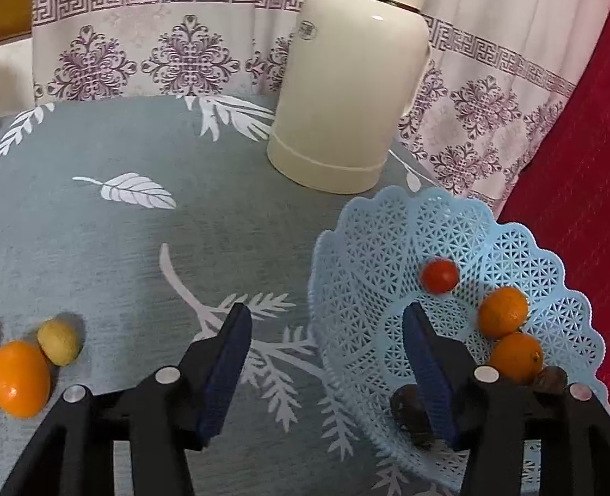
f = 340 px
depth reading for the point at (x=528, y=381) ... 16.5 cm
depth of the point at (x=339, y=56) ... 23.5 cm
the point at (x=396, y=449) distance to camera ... 10.9 cm
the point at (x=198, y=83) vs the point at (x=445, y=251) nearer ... the point at (x=445, y=251)
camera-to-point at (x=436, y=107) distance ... 62.8 cm
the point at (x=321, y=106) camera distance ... 26.8 cm
